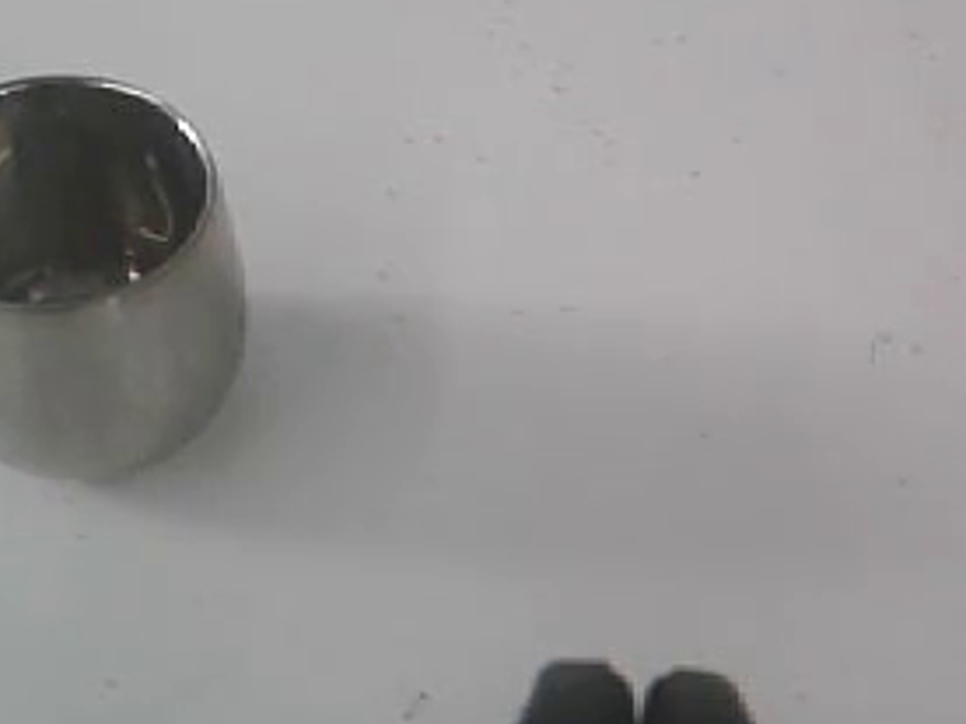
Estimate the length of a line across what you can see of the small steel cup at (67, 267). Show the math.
Actual size ≈ 9.2 cm
Opposite edges: (36, 77), (103, 477)
Size in pixels = √((103 - 36)² + (477 - 77)²) = 406 px
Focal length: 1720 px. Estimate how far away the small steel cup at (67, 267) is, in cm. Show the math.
Depth = focal length · actual size / size in pixels = 1720 · 9.2 / 406 = 39.0 cm
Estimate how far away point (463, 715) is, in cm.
39.3
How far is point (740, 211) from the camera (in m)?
0.494
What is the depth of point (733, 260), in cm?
48.2
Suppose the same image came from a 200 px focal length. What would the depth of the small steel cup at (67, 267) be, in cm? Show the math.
Depth = focal length · actual size / size in pixels = 200 · 9.2 / 406 = 4.5 cm
